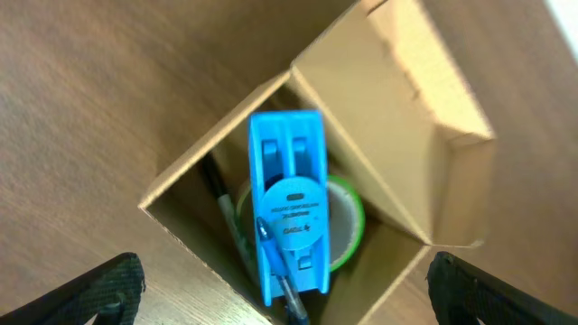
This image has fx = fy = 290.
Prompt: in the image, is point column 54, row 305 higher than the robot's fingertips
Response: no

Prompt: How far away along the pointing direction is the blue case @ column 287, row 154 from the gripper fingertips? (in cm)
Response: 11.7

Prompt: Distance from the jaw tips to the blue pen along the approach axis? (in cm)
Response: 8.3

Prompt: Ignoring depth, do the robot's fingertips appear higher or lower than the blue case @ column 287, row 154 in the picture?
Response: lower

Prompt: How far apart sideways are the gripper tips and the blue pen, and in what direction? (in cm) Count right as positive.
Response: -0.8

